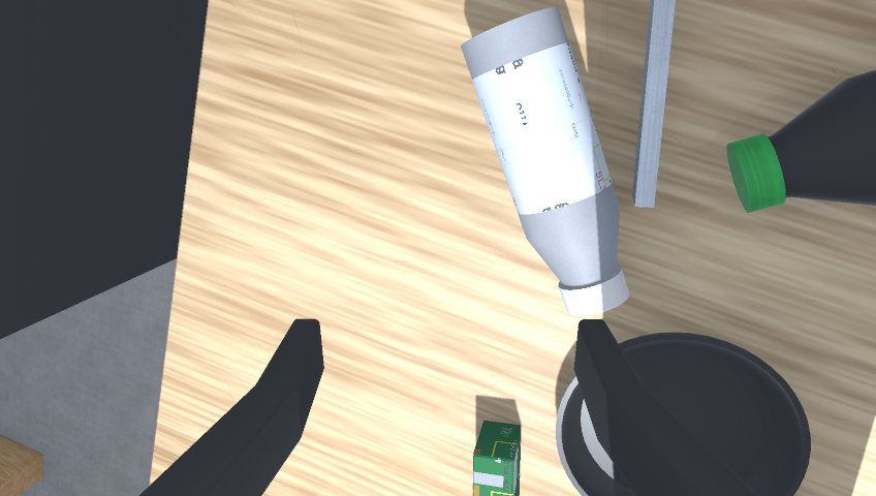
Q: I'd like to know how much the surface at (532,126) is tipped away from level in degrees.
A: 2°
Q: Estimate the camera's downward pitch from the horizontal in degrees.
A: 68°
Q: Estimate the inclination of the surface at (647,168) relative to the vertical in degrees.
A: 90°
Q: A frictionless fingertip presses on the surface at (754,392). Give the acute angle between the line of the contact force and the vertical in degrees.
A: 1°
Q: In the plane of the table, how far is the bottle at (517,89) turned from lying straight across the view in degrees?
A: 69°
